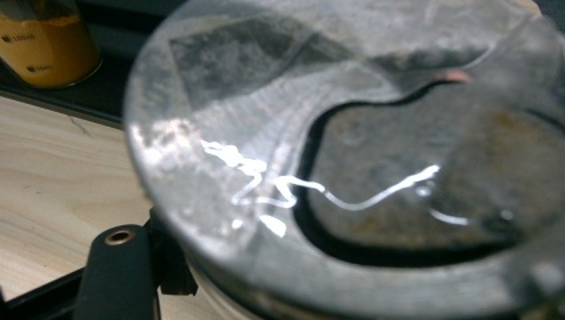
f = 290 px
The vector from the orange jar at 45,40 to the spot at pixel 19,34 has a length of 12 mm.
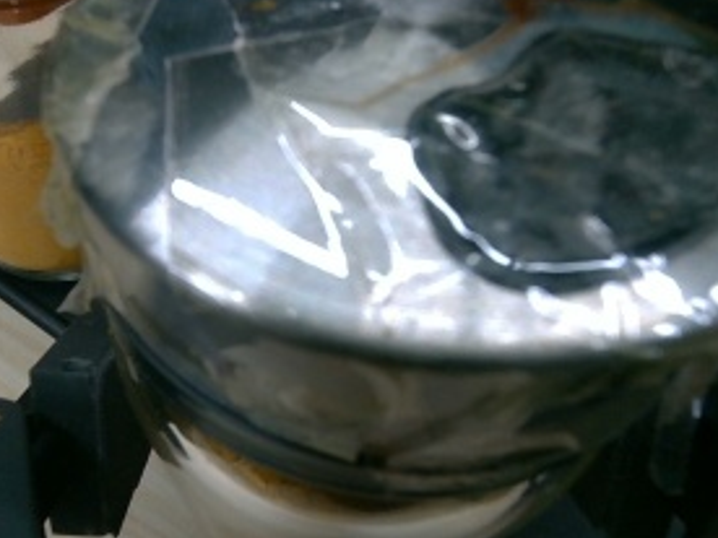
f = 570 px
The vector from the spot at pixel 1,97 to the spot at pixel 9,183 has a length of 26 mm.
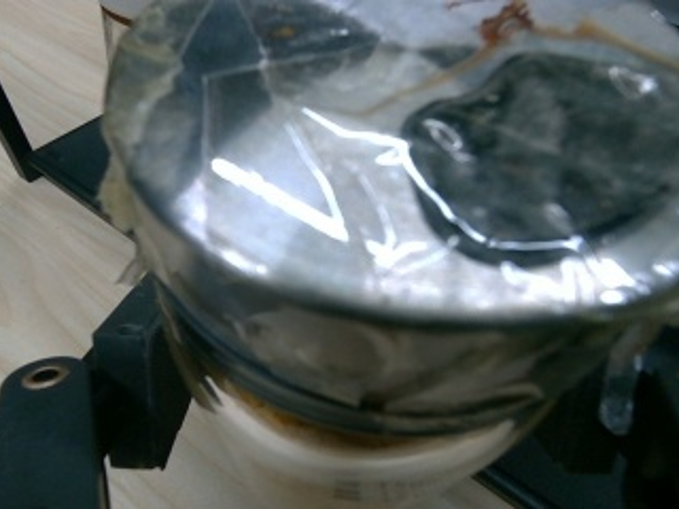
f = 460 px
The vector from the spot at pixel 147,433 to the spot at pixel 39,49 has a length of 353 mm.
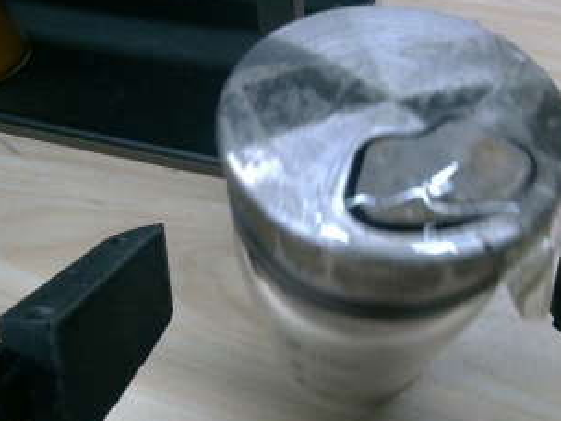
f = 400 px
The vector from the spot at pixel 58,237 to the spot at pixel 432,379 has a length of 161 mm.
